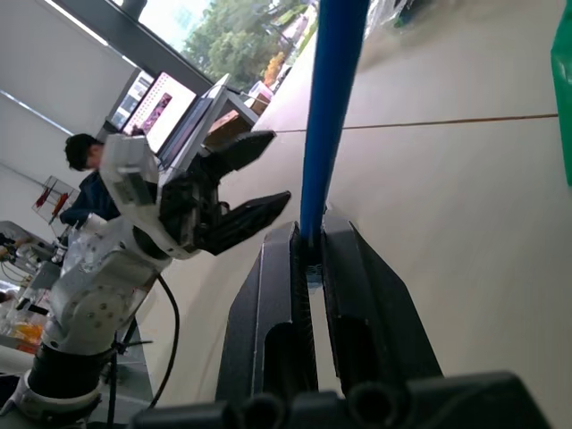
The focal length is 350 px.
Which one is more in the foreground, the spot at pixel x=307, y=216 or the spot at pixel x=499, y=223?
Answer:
the spot at pixel x=307, y=216
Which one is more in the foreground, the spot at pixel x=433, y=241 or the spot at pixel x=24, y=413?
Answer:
the spot at pixel x=433, y=241
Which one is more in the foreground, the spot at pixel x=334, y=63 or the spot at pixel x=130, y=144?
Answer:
the spot at pixel x=334, y=63
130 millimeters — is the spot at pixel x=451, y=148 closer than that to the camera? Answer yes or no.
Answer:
no
